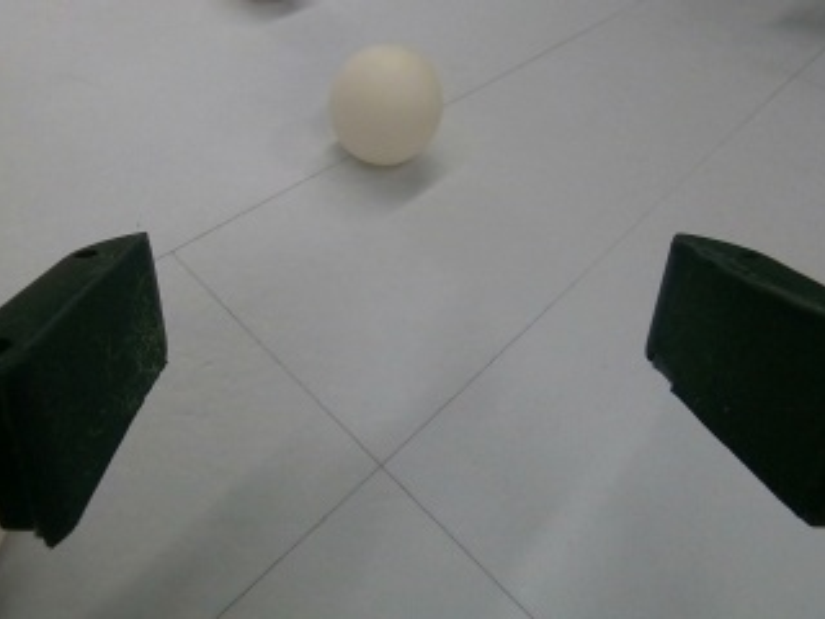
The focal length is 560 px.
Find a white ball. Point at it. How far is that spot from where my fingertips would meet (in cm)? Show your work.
Where the fingertips would meet: at (395, 285), depth ≈ 10.8 cm
White ball: at (388, 94), depth ≈ 18.0 cm
Forward = object depth - fingertip depth = 18.0 - 10.8 = 7.2 cm
Right of the fingertips ≈ 0.1 cm
Down from the fingertips ≈ -6.5 cm
Total distance = sqrt(forward^2 + right^2 + down^2) = sqrt(7.2^2 + 0.1^2 + (-6.5)^2) = 9.7 cm
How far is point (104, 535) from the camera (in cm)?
11.9
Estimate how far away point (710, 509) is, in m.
0.14
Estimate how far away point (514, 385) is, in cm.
15.6
